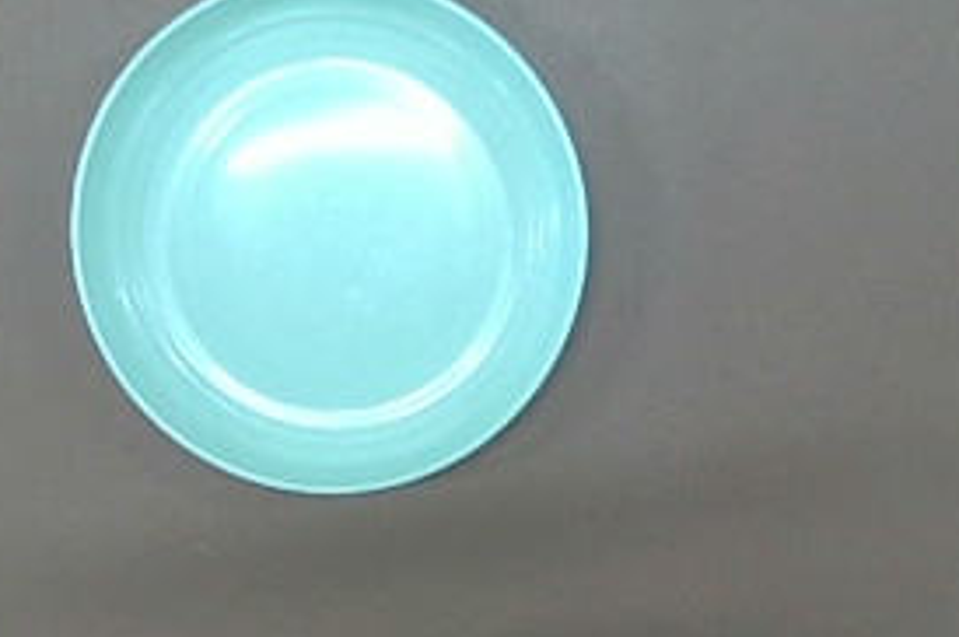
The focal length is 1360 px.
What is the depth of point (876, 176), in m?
0.531
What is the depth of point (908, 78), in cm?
52.4
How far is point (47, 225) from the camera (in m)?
0.546
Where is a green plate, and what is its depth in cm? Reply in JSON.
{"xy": [330, 225], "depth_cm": 53.5}
